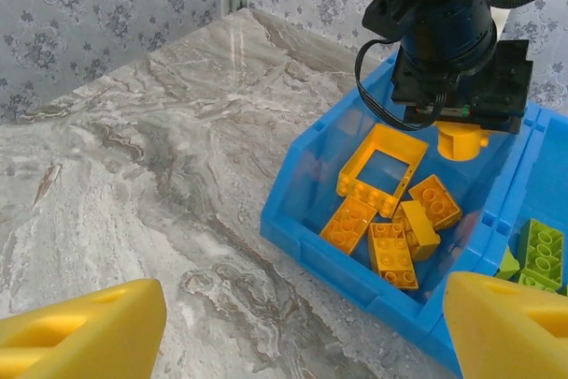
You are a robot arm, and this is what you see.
The axial distance from the jaws to the green brick seen at x=540, y=240 is 8.1 inches.
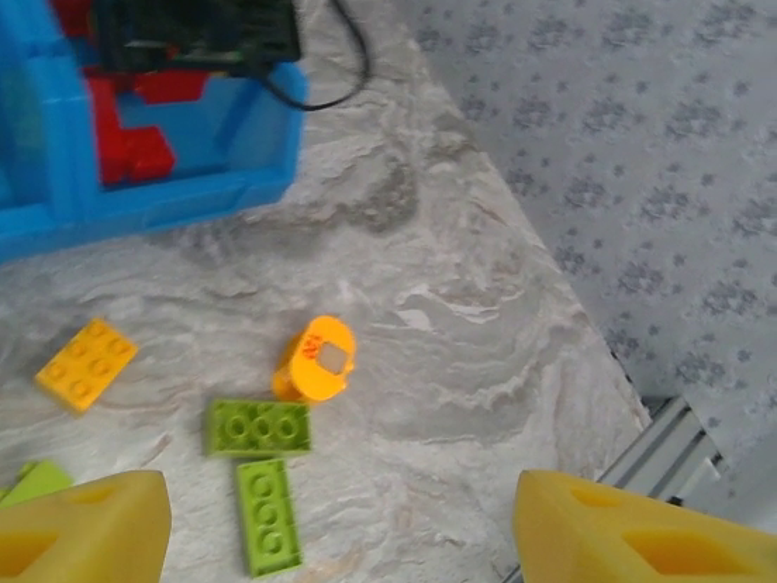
The axial distance from the jaws to the orange rectangular plastic brick seen at x=83, y=369 is 7.3 inches.
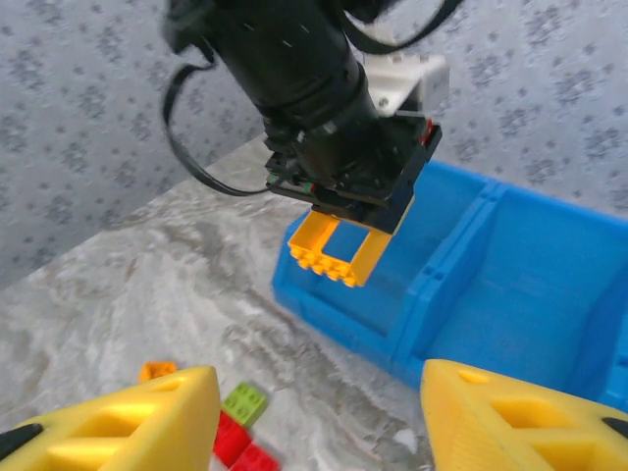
The axial distance from the jaws to the green brick is 7.5 inches.
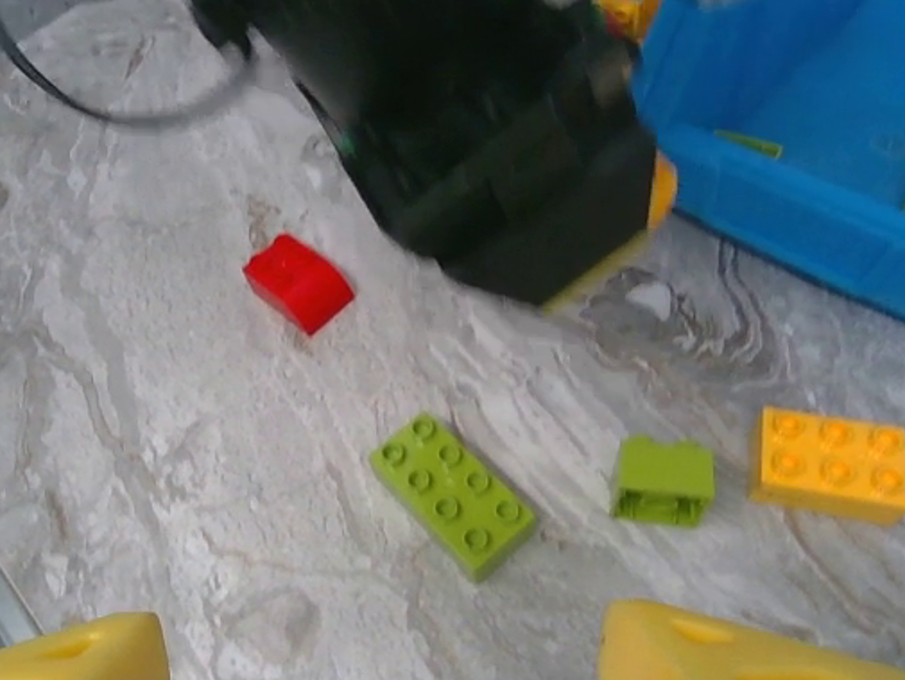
The axial distance from the jaws to the small red square plastic brick seen at x=289, y=275 is 10.4 inches.
